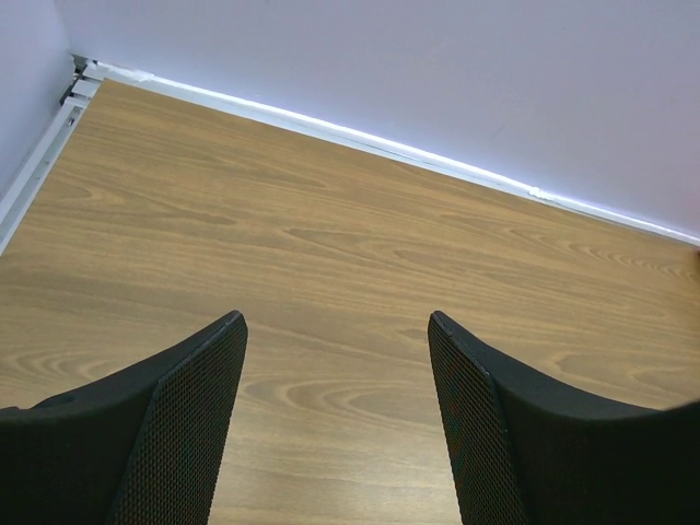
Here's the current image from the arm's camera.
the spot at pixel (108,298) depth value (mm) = 364
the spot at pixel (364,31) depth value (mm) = 445
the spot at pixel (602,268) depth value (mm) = 570
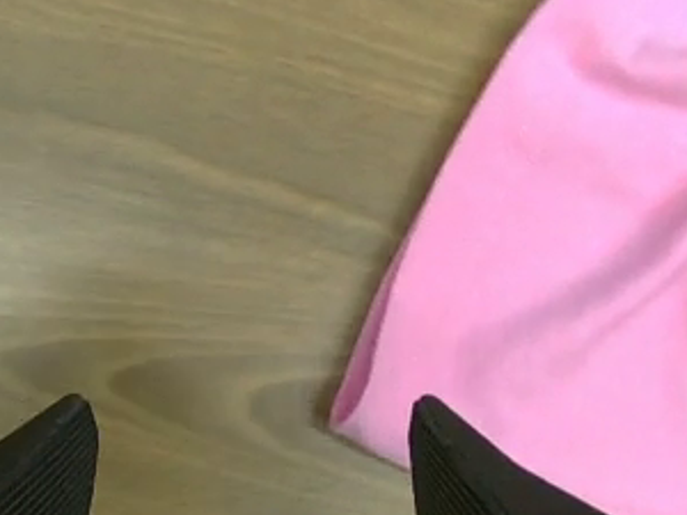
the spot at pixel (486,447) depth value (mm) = 119
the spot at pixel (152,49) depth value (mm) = 229
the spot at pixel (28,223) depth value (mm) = 216
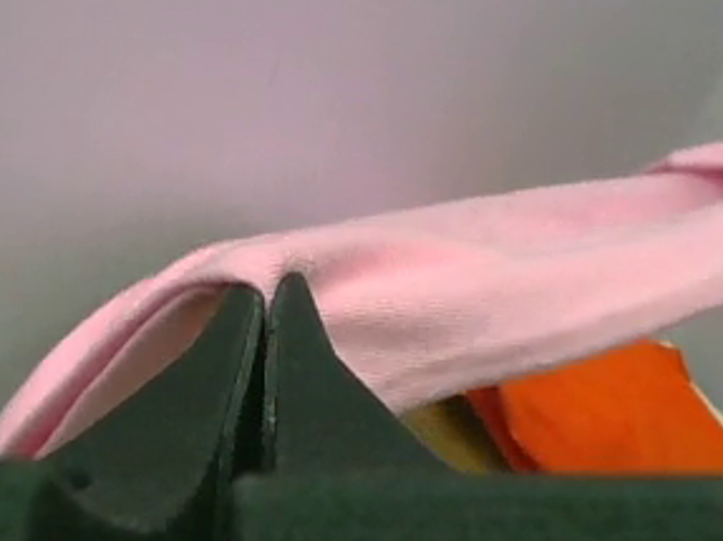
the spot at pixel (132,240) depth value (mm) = 654
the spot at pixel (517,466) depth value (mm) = 861
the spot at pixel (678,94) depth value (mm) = 954
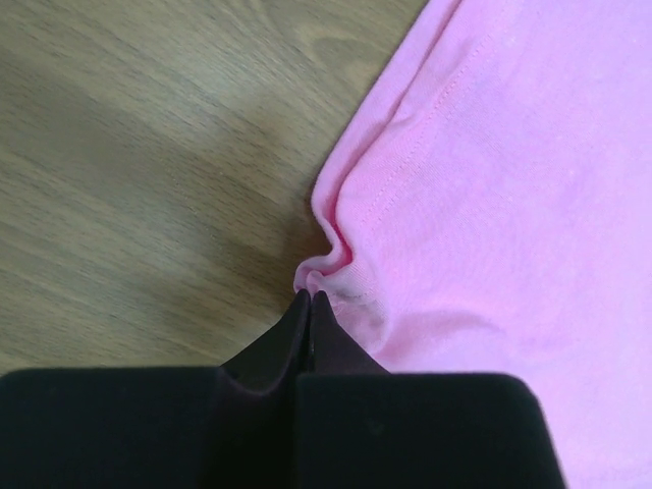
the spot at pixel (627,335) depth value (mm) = 204
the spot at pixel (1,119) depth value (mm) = 126
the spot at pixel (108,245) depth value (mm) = 142
